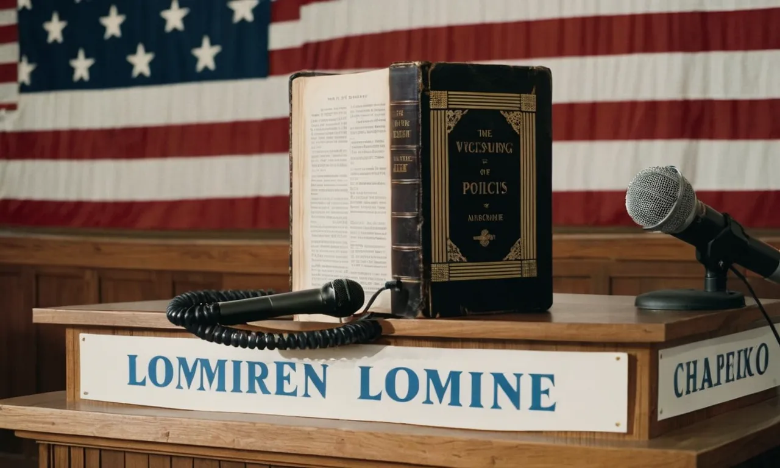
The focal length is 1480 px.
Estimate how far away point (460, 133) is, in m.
1.523
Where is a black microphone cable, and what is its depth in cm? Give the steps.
Position in the image: (212, 331)
Endpoints: (166, 315), (381, 331)
Size in the image = √((381 − 166)² + (331 − 315)²) = 216 px
True size ≈ 22.3 cm
Depth = focal length × true size / size in the image = 1480 × 22.3 / 216 = 152.8 cm
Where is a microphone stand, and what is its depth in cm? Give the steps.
Position in the image: (713, 277)
Endpoints: (653, 309), (746, 238)
Size in the image = √((746 − 653)² + (309 − 238)²) = 117 px
True size ≈ 12.5 cm
Depth = focal length × true size / size in the image = 1480 × 12.5 / 117 = 158.1 cm
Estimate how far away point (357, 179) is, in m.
1.565
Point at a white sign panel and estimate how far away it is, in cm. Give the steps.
Position in the image: (364, 384)
Endpoints: (83, 369), (624, 396)
Size in the image = √((624 − 83)² + (396 − 369)²) = 542 px
True size ≈ 55.7 cm
Depth = focal length × true size / size in the image = 1480 × 55.7 / 542 = 152.1 cm
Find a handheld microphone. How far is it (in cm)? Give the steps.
Position in the image: (295, 303)
Endpoints: (219, 314), (362, 295)
Size in the image = √((362 − 219)² + (314 − 295)²) = 144 px
True size ≈ 14.9 cm
Depth = focal length × true size / size in the image = 1480 × 14.9 / 144 = 153.1 cm
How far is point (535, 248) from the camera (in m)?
1.580
